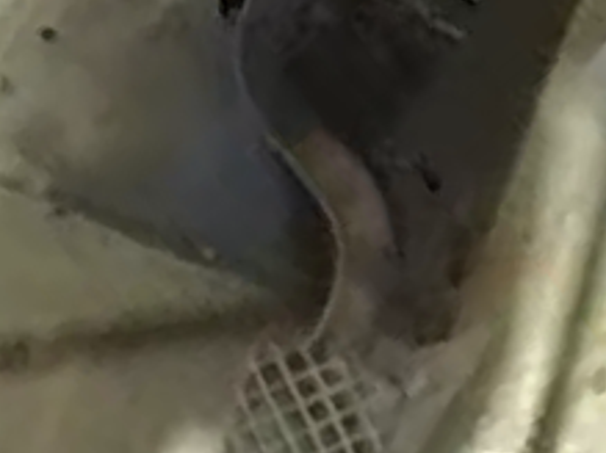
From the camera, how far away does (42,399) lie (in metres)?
1.53

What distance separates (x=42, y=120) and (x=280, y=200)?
0.789ft

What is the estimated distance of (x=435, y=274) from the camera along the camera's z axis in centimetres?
150.0

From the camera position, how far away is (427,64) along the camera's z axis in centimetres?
136.8

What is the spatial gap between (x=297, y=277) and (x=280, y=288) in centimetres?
2.1

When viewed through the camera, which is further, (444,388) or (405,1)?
(444,388)

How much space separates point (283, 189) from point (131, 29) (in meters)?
0.20

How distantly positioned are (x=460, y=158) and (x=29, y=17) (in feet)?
1.40

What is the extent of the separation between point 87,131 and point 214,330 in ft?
0.73

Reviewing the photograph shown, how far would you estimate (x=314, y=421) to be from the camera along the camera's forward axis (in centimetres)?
135.6

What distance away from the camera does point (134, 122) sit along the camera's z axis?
148.1 cm

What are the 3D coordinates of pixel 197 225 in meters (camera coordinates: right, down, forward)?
(-0.099, -0.002, 1.492)

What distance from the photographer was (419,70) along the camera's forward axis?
1368 millimetres

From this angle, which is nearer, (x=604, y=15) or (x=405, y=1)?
(x=405, y=1)

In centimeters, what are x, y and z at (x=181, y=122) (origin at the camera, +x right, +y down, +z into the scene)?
(-11.4, -9.7, 147.3)

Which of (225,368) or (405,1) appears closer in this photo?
(405,1)

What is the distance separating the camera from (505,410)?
1483 millimetres

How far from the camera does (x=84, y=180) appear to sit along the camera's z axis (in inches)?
59.43

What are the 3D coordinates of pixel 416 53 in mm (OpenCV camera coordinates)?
(99, -151, 1364)

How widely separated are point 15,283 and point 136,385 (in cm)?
15.7

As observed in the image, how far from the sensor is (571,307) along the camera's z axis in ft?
4.96
